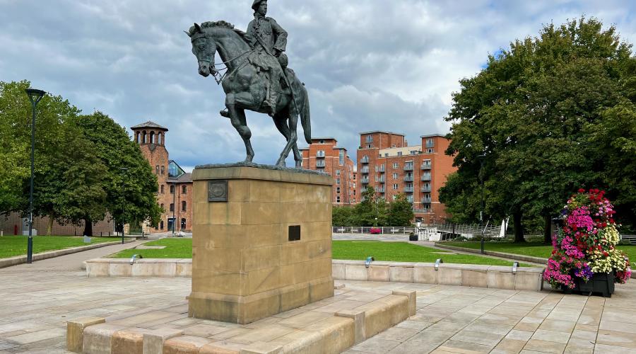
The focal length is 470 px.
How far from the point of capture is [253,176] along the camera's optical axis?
812 centimetres

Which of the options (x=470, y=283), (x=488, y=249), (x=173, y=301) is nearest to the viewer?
(x=173, y=301)

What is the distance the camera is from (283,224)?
892cm

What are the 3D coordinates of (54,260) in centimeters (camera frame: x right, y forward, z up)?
(-1398, 2514, -441)

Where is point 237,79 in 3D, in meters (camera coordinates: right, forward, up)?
(-1.56, 9.12, 1.87)

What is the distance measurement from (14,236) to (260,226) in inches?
1796

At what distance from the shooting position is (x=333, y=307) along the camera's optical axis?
29.8ft

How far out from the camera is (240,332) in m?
7.20

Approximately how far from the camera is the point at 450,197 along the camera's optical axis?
4559 cm

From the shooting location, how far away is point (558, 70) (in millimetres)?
33281

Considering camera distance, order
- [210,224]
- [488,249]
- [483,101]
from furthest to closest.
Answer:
[483,101] → [488,249] → [210,224]

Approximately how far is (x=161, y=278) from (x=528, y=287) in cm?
1271

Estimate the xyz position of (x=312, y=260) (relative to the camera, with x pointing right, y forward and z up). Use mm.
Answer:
(-110, 9820, -1737)

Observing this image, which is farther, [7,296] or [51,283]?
[51,283]

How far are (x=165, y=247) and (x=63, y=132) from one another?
2432 centimetres

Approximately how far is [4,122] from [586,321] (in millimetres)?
45760

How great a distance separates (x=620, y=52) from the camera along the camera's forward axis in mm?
36719

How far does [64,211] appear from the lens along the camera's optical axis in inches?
1898

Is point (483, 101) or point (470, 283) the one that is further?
point (483, 101)

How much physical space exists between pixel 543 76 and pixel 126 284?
30.6 m

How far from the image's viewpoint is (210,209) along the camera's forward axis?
8.30 m

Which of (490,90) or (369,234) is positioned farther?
(369,234)

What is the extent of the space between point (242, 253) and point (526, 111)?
30980 mm
